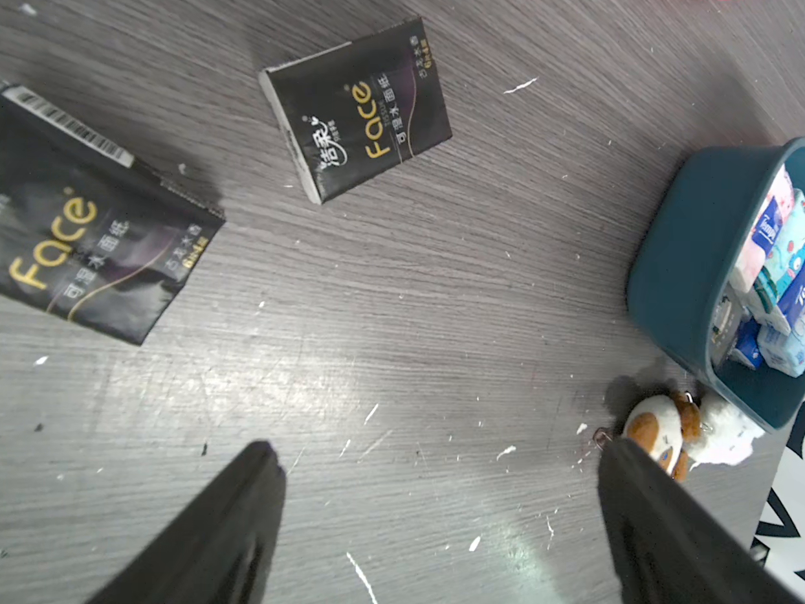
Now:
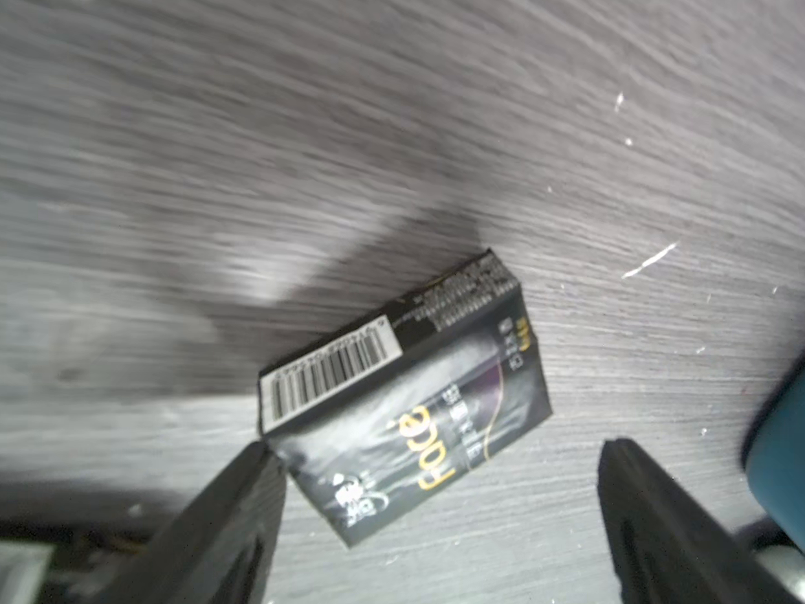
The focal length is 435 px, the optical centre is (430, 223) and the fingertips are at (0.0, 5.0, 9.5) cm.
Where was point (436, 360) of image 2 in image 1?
[371, 50]
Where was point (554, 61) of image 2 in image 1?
out of view
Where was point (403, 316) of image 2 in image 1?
[358, 38]
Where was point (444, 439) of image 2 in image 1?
[381, 115]
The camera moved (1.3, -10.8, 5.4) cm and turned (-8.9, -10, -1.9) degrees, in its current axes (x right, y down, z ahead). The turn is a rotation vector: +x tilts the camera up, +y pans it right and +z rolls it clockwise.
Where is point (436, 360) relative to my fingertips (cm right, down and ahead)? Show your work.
In image 1: (371, 50)
Lens distortion: small
Corrected for the turn = (371, 50) rotated by (8.9, 10, 1.9) degrees = (453, -33)
Disparity in y = -33 - 360 = -393 px
Pixels from centre = -33 - 223 = -256 px
Depth = (focal length × move down - pixels from centre × move ahead) / disparity = (435 × (-10.8) - (-256) × 5.4) / (-393) = (-4698 - (-1382.4)) / (-393) = -3315.6 / (-393) = 8.4 cm
Right of the camera ≈ 0.1 cm
Down from the camera ≈ 2.5 cm
From the fingertips = (right, down, depth) - fingertips = (0.1, 2.5, 8.4) - (0.0, 5.0, 9.5) = (0.1, -2.5, -1.1) cm
Between the fingers? no
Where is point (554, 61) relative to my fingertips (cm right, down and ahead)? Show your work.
In image 1: out of view, so can't triangulate
Depth ≈ 10.5 cm
Right of the camera ≈ 3.0 cm
Down from the camera ≈ -3.7 cm
From the fingertips = (right, down, depth) - fingertips = (3.0, -3.7, 10.5) - (0.0, 5.0, 9.5) = (3.0, -8.7, 1.0) cm
Between the fingers? no
